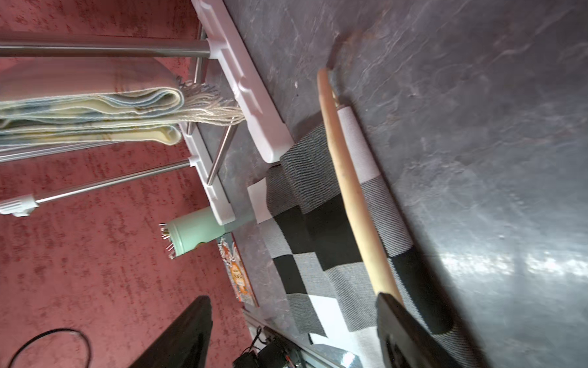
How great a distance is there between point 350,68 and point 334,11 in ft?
0.18

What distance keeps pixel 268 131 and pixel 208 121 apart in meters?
0.12

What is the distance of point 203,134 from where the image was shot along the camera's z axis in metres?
0.65

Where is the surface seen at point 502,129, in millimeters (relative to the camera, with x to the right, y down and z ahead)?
(143, -35, 154)

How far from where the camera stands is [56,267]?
0.63m

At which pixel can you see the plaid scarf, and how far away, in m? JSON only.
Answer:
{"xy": [82, 109], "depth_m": 0.235}

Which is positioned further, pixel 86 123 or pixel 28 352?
pixel 28 352

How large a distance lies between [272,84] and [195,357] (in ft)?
1.05

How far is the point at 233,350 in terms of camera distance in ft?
2.69

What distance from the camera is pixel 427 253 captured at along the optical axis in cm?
21.9

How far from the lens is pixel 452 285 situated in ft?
0.69

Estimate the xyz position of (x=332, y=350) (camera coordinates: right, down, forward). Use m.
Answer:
(0.071, 0.286, 0.410)

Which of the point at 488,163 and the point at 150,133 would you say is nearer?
the point at 488,163

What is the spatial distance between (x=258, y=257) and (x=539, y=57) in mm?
560

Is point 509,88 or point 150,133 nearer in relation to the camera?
point 509,88

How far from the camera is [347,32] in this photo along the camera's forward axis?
0.721 feet

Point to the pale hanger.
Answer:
[354, 200]

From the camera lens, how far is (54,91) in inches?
8.15

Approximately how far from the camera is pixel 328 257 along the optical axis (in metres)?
0.30
